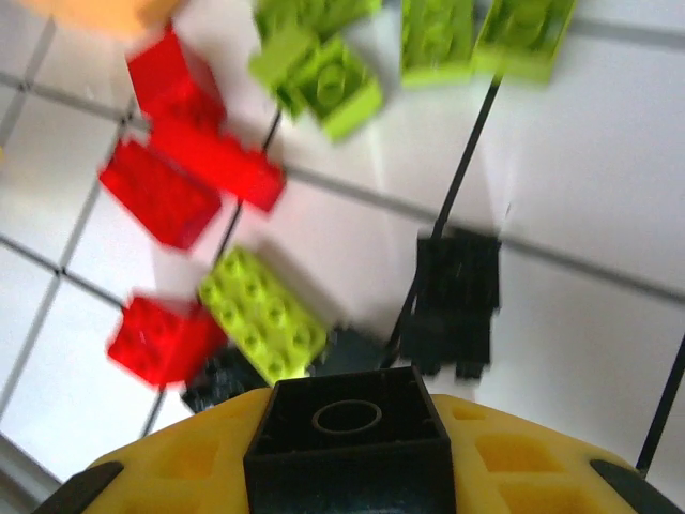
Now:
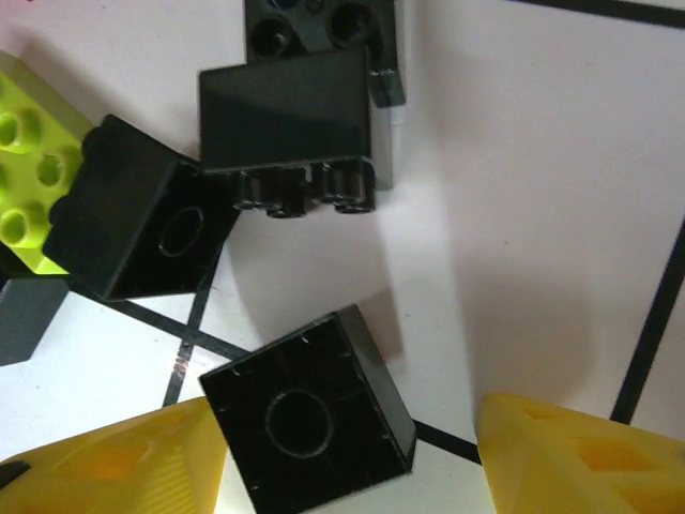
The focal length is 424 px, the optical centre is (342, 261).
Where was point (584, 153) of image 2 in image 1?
[601, 354]
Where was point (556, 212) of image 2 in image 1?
[584, 386]
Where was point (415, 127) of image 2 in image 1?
[503, 327]
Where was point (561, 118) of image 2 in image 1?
[587, 333]
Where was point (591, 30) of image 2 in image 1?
[604, 286]
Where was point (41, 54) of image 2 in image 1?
[271, 250]
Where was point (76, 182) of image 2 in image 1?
[330, 356]
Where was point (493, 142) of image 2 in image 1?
[548, 341]
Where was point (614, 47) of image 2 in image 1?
[617, 298]
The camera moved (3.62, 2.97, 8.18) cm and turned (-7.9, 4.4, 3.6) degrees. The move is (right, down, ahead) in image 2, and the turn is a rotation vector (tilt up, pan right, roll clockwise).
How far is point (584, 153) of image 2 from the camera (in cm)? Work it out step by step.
Same point in image 1: (601, 354)
Lens distortion: small
Without the rotation = (601, 354) rotated by (7.9, -4.4, -3.6) degrees = (557, 277)
Disparity in y = 277 - 153 = 124 px
Pixels from centre = 277 - 261 = 16 px
Depth = (focal length * move down - pixels from centre * move ahead) / disparity = (424 * 2.97 - 16 * 8.18) / 124 = (1259.28 - 130.88) / 124 = 1128.4 / 124 = 9.1 cm
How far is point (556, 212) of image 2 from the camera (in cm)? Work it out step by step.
Same point in image 1: (584, 386)
Lens distortion: small
Without the rotation = (584, 386) rotated by (7.9, -4.4, -3.6) degrees = (542, 308)
Disparity in y = 308 - 212 = 96 px
Pixels from centre = 308 - 261 = 47 px
Depth = (focal length * move down - pixels from centre * move ahead) / disparity = (424 * 2.97 - 47 * 8.18) / 96 = (1259.28 - 384.46) / 96 = 874.82 / 96 = 9.1 cm
